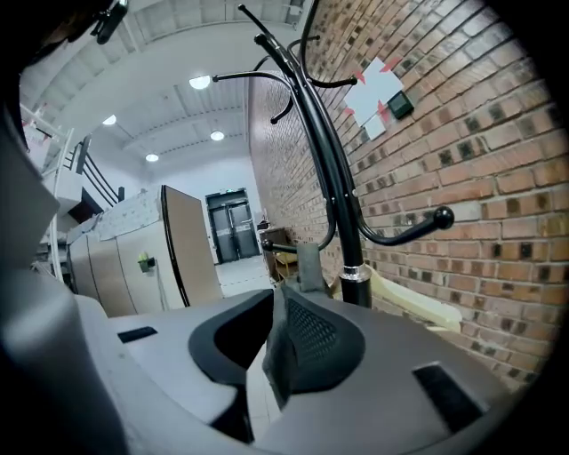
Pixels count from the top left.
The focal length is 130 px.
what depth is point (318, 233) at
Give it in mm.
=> 1203 mm
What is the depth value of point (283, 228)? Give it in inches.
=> 83.4 in
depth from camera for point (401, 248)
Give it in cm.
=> 46.5 cm
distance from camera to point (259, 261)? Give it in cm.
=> 422.0 cm
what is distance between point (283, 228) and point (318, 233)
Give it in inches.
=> 38.3 in
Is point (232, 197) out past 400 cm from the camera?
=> yes
